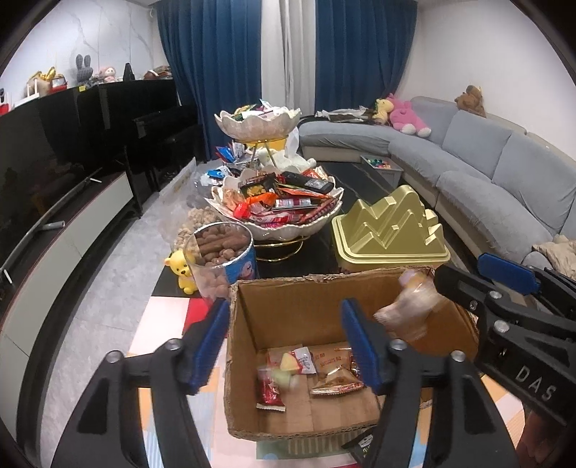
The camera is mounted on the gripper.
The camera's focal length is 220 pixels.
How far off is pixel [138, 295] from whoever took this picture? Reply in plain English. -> It's about 86.6 cm away.
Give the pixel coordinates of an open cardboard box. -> [324, 406]
